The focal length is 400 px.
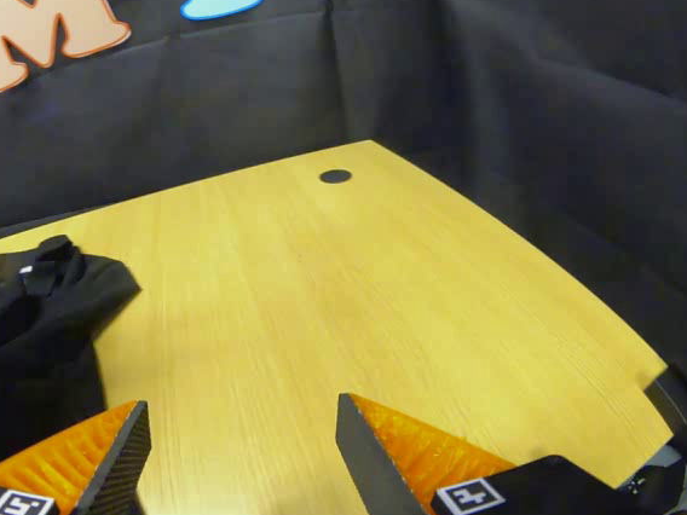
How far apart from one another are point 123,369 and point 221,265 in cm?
18.7

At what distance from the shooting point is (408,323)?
355 mm

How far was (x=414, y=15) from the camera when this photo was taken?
723 mm

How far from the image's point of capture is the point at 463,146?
92.3 cm

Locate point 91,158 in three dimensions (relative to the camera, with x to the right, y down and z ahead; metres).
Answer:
(-0.536, -0.259, 0.724)

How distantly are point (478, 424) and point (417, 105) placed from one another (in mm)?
781

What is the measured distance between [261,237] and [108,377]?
27.4 centimetres

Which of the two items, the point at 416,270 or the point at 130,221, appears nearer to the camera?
the point at 416,270

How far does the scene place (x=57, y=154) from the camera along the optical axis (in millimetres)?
693

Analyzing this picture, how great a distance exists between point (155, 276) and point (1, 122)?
67.1 cm

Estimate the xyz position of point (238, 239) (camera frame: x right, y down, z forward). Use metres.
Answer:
(-0.133, -0.027, 0.502)

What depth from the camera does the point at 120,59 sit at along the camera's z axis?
630 mm

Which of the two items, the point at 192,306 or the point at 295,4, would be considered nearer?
the point at 192,306

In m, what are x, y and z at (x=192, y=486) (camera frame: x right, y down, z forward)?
(-0.091, 0.180, 0.217)

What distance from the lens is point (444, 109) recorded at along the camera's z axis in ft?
2.824

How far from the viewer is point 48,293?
390mm

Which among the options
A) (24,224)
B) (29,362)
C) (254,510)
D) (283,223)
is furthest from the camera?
(24,224)

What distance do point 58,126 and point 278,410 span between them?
82.2 centimetres

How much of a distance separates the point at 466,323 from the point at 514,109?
63.5 cm

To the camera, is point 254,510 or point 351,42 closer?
point 254,510

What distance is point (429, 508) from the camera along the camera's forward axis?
7.6 cm

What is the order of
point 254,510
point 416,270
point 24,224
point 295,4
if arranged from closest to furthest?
point 254,510
point 416,270
point 295,4
point 24,224

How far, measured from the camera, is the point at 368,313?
1.210 ft
